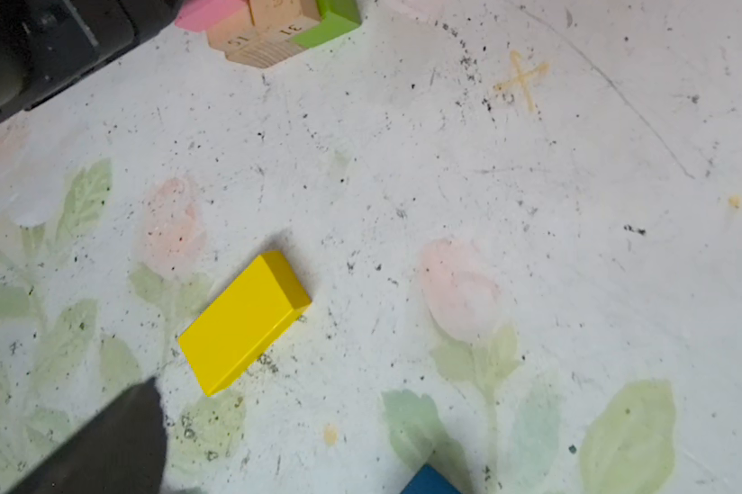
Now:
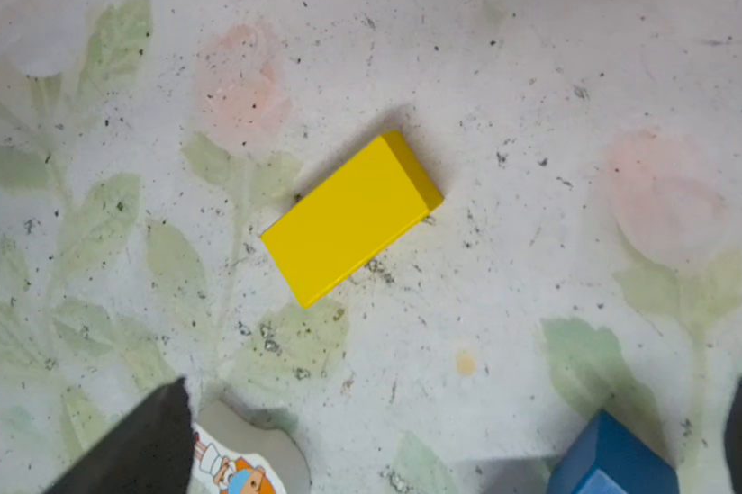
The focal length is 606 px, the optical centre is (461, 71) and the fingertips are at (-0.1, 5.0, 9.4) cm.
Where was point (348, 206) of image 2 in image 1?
[241, 310]
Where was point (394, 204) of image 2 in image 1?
[273, 305]
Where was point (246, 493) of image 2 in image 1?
out of view
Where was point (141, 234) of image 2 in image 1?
[96, 347]
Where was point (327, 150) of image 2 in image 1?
[230, 269]
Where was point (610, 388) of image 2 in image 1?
[432, 445]
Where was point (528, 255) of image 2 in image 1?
[370, 341]
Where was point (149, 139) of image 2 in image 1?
[105, 270]
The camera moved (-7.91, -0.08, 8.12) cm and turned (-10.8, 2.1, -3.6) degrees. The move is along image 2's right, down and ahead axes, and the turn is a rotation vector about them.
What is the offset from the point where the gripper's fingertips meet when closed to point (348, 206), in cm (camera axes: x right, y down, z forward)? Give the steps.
Same point in image 1: (241, 310)
Lens distortion: small
With the camera's turn undone = (241, 310) rotated by (10.8, -2.1, 3.6) degrees = (217, 174)
Disparity in x = 217 − 348 = -131 px
Pixels from centre = 217 − 461 = -244 px
Depth = (focal length × move right − pixels from centre × move ahead) / disparity = (606 × (-7.91) − (-244) × 8.12) / (-131) = (-4793.46 − (-1981.28)) / (-131) = -2812.18 / (-131) = 21.5 cm
Right of the camera ≈ -4.0 cm
Down from the camera ≈ 4.5 cm
From the fingertips = (right, down, depth) − fingertips = (-4.0, 4.5, 21.5) − (-0.1, 5.0, 9.4) = (-3.9, -0.5, 12.1) cm
Between the fingers? no
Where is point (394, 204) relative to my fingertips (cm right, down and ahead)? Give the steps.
Same point in image 1: (273, 305)
Lens distortion: small
With the camera's turn undone = (273, 305) rotated by (10.8, -2.1, 3.6) degrees = (248, 171)
Disparity in x = 248 − 394 = -146 px
Pixels from centre = 248 − 461 = -213 px
Depth = (focal length × move right − pixels from centre × move ahead) / disparity = (606 × (-7.91) − (-213) × 8.12) / (-146) = (-4793.46 − (-1729.56)) / (-146) = -3063.9 / (-146) = 21.0 cm
Right of the camera ≈ -2.3 cm
Down from the camera ≈ 4.3 cm
From the fingertips = (right, down, depth) − fingertips = (-2.3, 4.3, 21.0) − (-0.1, 5.0, 9.4) = (-2.2, -0.7, 11.6) cm
Between the fingers? no
